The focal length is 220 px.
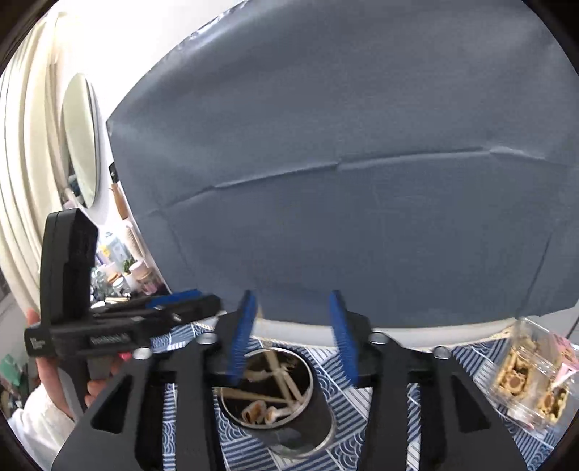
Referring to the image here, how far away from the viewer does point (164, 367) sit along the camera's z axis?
6.4 cm

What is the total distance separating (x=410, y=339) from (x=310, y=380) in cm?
26.1

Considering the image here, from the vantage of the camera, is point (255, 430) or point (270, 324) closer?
point (255, 430)

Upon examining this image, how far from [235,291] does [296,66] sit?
439 millimetres

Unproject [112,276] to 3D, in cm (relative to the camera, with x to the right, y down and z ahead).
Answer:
(-67.7, 13.7, 64.6)

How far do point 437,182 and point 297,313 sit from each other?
0.35 meters

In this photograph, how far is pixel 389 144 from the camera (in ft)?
0.75

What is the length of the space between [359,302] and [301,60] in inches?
14.91

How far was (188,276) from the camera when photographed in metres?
0.53

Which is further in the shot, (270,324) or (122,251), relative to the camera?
(122,251)

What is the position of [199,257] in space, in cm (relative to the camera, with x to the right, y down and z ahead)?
(-19.9, 3.6, 46.8)

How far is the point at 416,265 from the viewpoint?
0.29m

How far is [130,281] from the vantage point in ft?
1.94

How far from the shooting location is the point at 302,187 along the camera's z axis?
0.30 m

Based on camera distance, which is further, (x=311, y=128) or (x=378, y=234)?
(x=378, y=234)

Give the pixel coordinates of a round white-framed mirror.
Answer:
(81, 141)

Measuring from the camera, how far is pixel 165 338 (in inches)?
19.02

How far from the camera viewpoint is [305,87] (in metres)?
0.23
